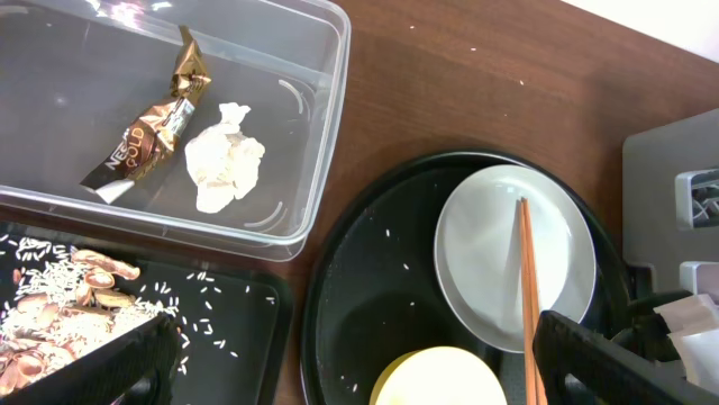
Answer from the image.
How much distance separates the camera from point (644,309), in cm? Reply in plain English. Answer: Point (644,309) is at a depth of 24.9 cm.
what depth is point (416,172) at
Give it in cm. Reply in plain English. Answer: Point (416,172) has a depth from the camera of 37.3 cm.
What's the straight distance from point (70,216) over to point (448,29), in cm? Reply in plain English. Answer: Measured in 3D, the distance from point (70,216) to point (448,29) is 43.0 cm.
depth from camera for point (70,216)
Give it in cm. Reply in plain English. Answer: Relative to the camera, point (70,216) sits at a depth of 29.4 cm.
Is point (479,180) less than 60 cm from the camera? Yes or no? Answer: yes
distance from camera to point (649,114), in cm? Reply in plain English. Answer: Point (649,114) appears at a camera distance of 49.5 cm.
